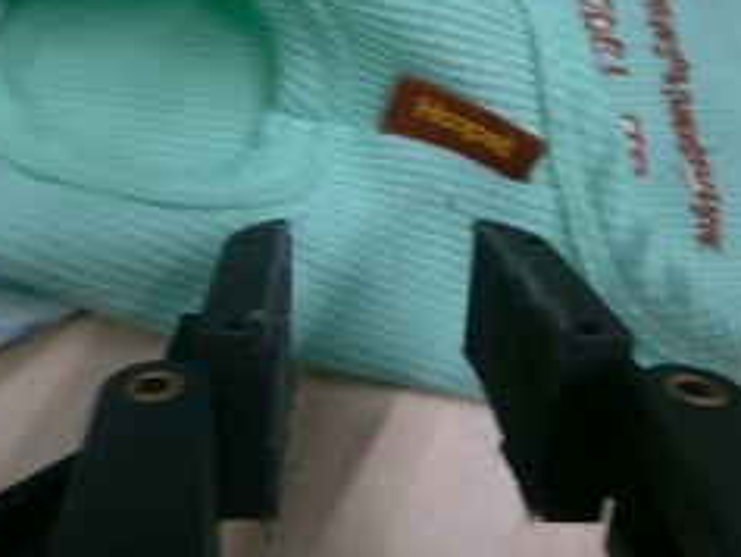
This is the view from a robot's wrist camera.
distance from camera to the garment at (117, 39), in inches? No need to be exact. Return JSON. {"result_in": 5}
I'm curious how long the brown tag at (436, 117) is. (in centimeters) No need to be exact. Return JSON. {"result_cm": 3}
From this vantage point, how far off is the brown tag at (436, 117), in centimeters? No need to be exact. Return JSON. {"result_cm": 13}
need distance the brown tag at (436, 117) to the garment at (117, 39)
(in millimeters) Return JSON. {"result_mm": 59}
